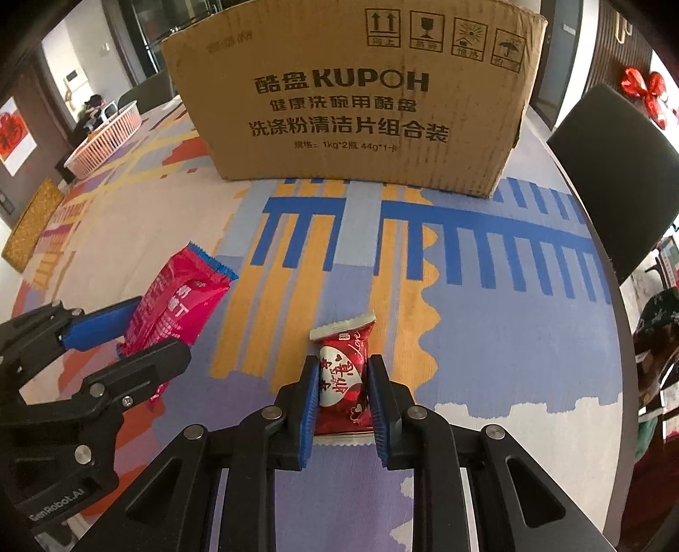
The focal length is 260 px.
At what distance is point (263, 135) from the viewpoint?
0.539 ft

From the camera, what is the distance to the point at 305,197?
19.2 cm

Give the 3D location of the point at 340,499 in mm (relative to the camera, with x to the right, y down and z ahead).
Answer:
(0, 106, 92)

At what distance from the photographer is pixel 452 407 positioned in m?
0.109

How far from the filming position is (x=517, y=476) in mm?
44

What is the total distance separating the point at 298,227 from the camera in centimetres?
17.7

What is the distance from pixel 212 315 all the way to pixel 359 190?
135 mm

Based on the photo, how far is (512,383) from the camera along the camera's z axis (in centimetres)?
11.0

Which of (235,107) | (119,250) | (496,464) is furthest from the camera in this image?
(119,250)

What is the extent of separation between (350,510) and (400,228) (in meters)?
0.167

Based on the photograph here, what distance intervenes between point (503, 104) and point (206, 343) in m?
0.225

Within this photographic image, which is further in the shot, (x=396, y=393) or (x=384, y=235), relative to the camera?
(x=384, y=235)

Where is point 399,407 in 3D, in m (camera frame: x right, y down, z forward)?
(0.021, 0.045, 0.080)

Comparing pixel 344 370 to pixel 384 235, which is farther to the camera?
pixel 384 235

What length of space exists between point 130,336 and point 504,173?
0.299m

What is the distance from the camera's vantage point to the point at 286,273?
6.26 inches

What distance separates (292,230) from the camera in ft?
0.578

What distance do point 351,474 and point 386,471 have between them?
1.7cm

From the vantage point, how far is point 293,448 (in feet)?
0.208

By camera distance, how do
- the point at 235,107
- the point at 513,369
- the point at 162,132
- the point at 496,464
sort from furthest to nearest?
the point at 162,132, the point at 235,107, the point at 513,369, the point at 496,464

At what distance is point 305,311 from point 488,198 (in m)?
0.161

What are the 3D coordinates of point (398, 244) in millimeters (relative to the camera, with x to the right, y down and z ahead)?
(37, -20, 161)

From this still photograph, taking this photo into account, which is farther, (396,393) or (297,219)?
(297,219)
